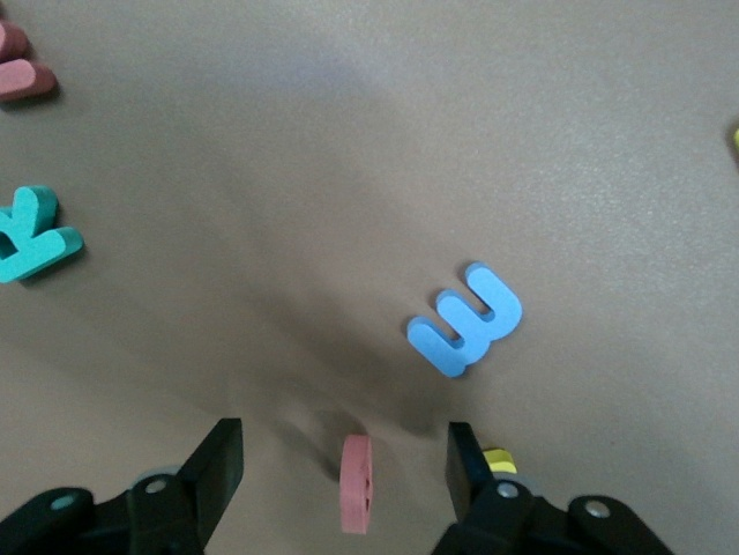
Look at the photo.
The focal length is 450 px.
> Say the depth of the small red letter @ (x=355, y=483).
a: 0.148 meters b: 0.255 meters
a
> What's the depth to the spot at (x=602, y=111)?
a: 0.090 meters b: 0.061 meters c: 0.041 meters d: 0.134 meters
d
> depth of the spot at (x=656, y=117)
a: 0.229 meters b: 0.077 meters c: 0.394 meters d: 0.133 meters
d
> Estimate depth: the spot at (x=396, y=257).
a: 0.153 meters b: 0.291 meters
a
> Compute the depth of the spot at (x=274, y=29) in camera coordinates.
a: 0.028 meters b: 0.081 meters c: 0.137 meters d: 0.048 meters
c
